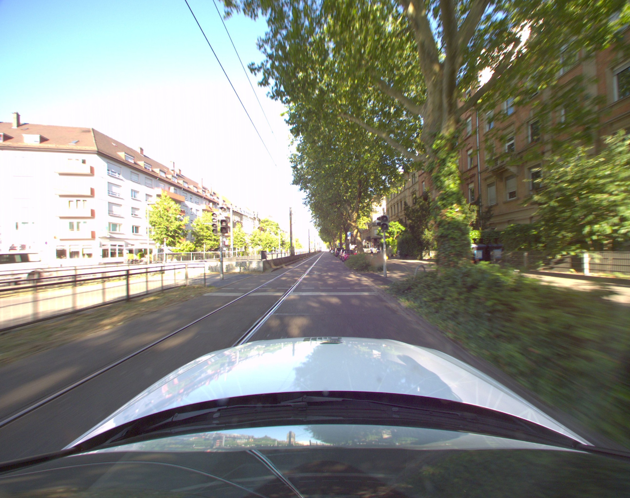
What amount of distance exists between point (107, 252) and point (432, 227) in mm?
42844

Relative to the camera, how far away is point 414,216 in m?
22.3

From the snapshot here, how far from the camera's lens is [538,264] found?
11.1 metres

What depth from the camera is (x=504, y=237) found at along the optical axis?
41.9ft

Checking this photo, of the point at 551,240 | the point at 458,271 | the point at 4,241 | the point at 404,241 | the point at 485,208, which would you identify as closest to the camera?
the point at 458,271

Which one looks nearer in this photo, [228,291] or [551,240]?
[228,291]

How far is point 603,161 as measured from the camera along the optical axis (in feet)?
26.6

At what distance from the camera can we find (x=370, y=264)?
50.2 ft

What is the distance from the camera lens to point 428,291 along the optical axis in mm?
5400

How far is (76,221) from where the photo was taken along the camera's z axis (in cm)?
3171

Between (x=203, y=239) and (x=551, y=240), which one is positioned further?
(x=203, y=239)

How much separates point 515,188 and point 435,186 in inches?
722

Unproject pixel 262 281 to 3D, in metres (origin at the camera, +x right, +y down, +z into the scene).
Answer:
(-2.59, 1.52, 10.78)

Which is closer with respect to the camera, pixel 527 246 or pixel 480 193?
pixel 527 246

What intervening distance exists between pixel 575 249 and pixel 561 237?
55.2 inches

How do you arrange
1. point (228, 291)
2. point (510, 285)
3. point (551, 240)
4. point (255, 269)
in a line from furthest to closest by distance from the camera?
point (255, 269) > point (551, 240) > point (228, 291) > point (510, 285)

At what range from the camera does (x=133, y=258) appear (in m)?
38.0

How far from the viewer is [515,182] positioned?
19238 millimetres

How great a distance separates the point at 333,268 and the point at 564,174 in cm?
1378

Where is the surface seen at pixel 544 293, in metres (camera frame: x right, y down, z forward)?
(3.51, 0.71, 3.68)

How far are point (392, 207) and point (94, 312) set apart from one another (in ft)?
176

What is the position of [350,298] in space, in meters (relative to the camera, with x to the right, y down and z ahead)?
(0.86, 1.41, 6.60)

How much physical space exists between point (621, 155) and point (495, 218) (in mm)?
14666
